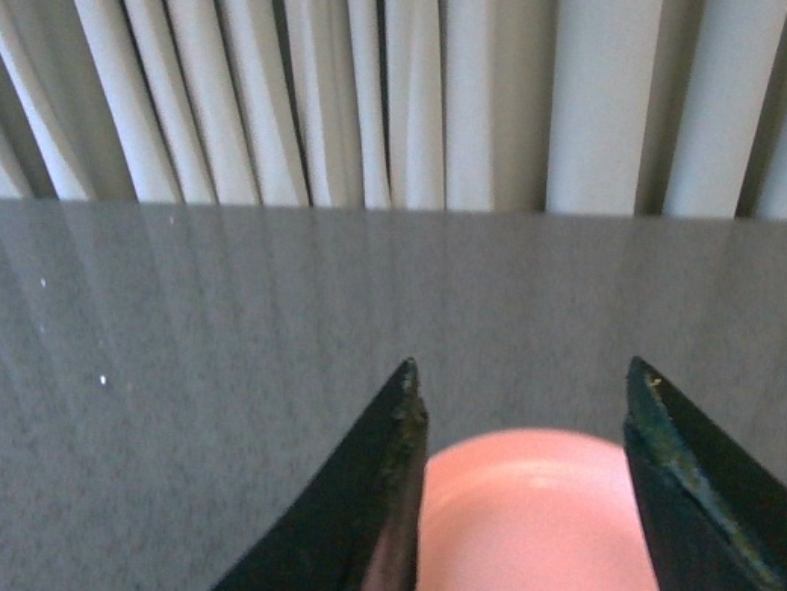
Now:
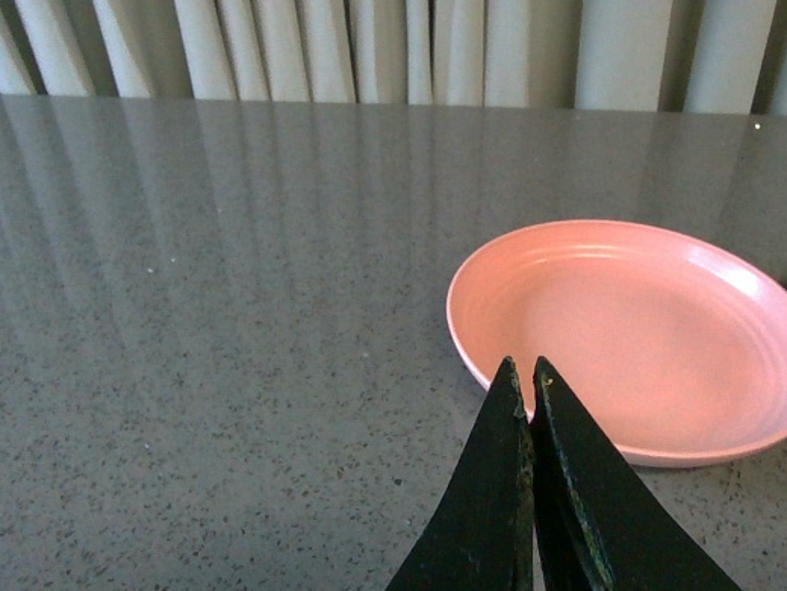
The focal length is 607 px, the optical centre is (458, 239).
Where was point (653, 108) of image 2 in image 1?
[628, 212]
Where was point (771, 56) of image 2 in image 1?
[758, 152]
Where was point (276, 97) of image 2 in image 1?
[223, 200]
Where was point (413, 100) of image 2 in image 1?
[370, 203]
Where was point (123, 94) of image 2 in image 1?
[62, 197]
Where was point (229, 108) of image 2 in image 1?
[174, 213]
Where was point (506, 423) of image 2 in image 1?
on the gripper
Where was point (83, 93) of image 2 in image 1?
[17, 194]
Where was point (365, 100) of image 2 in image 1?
[318, 203]
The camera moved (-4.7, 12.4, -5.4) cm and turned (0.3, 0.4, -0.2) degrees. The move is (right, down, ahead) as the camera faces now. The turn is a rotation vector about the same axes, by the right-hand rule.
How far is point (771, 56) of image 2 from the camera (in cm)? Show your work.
Match in image 1: (758, 152)
Lens distortion: small
Corrected for the turn = (758, 152) rotated by (-0.3, -0.4, 0.2) degrees = (753, 157)
Shift in y = 157 − 56 = 101 px
Pixels from centre = 157 − 239 = -82 px
Depth = (focal length × move down − pixels from centre × move ahead) / shift = (607 × 12.4 − (-82) × (-5.4)) / 101 = (7526.8 − 442.8) / 101 = 7084 / 101 = 70.1 cm
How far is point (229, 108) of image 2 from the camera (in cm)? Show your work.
Match in image 1: (174, 213)
Lens distortion: small
Corrected for the turn = (174, 213) rotated by (-0.3, -0.4, 0.2) degrees = (169, 215)
Shift in y = 215 − 108 = 107 px
Pixels from centre = 215 − 239 = -24 px
Depth = (focal length × move down − pixels from centre × move ahead) / shift = (607 × 12.4 − (-24) × (-5.4)) / 107 = (7526.8 − 129.6) / 107 = 7397.2 / 107 = 69.1 cm
